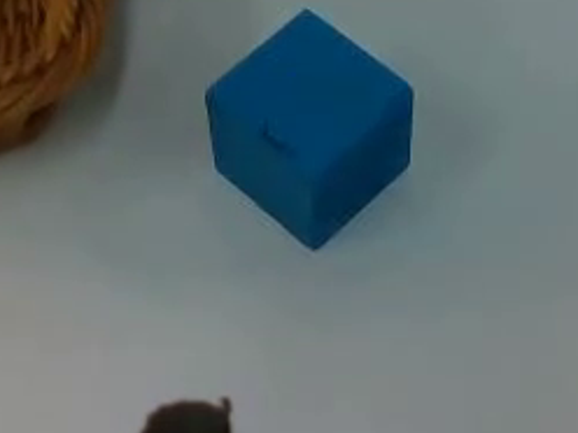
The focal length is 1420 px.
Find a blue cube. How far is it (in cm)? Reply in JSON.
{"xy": [308, 117], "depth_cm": 45.6}
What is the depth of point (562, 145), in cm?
50.6
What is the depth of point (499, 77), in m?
0.523
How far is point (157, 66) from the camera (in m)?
0.531
